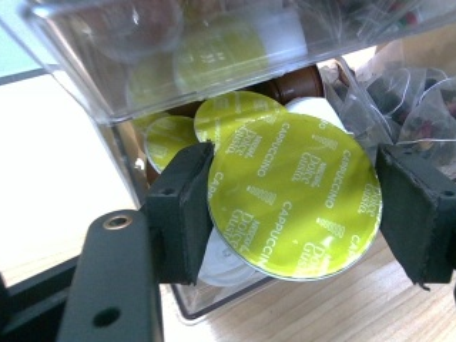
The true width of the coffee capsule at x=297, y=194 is 4.6 centimeters.
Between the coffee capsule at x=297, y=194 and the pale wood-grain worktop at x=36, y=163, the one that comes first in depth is the coffee capsule.
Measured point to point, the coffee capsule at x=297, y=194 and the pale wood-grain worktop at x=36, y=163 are 31.0 centimeters apart.
